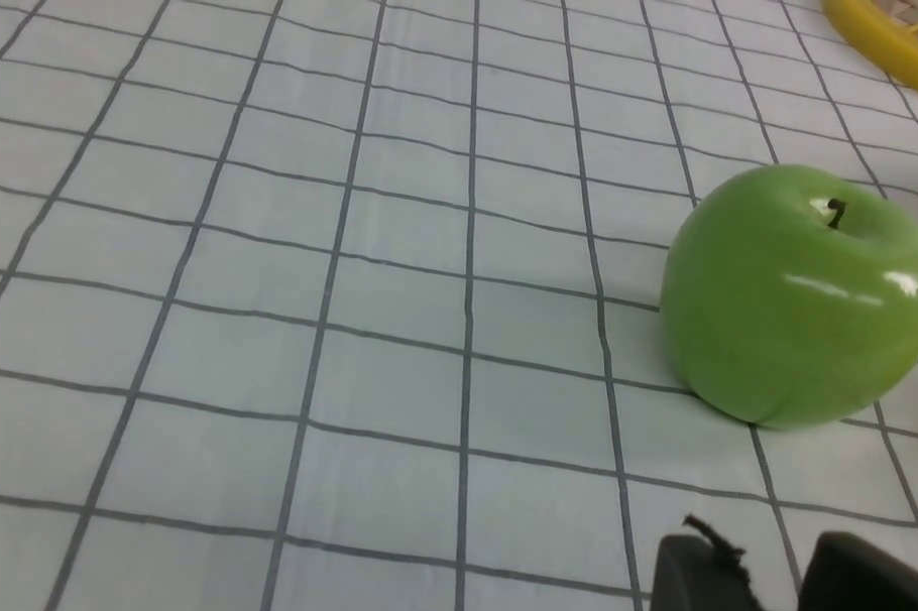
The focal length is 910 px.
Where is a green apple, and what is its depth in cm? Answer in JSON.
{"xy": [801, 270], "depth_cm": 25.9}
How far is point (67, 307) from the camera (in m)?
0.28
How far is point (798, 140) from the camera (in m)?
0.45
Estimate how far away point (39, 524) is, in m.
0.23
